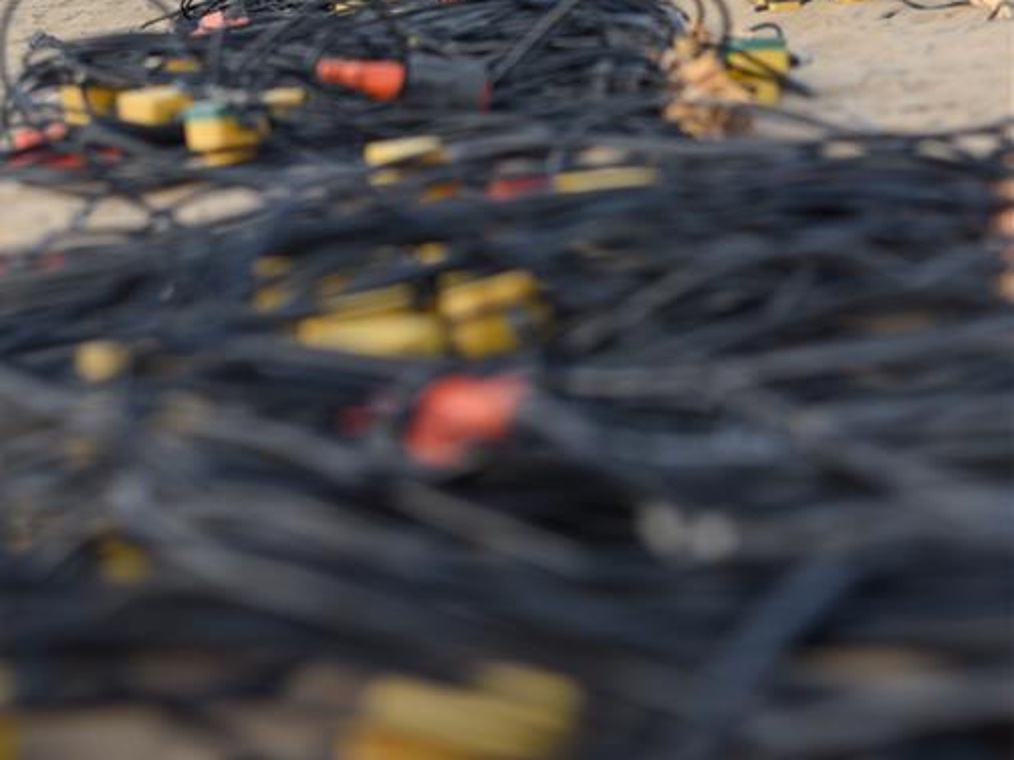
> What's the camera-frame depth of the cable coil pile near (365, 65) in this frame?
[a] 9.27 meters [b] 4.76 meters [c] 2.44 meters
[b]
